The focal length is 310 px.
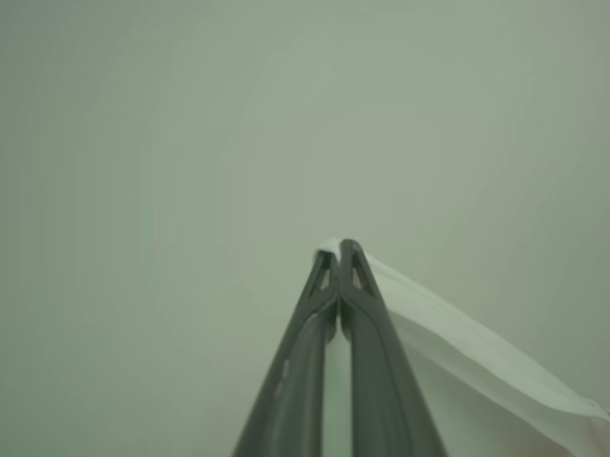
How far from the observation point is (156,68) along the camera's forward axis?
1.255ft

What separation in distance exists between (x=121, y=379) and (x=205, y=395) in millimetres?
65

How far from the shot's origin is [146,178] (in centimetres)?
37.4

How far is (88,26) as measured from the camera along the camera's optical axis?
371 millimetres

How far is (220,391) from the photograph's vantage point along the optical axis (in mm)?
259

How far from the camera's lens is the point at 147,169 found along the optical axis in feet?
1.23

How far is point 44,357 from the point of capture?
23.2 cm

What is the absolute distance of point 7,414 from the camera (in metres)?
0.21

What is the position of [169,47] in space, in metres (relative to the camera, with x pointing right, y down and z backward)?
(-0.162, -0.218, -0.385)

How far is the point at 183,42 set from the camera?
388 millimetres

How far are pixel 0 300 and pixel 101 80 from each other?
260mm

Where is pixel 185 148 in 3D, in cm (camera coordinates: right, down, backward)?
(-14.4, -9.7, -38.9)

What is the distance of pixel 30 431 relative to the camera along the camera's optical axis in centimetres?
21.4

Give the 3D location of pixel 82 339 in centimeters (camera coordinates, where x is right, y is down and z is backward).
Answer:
(-17.2, 8.6, -24.3)
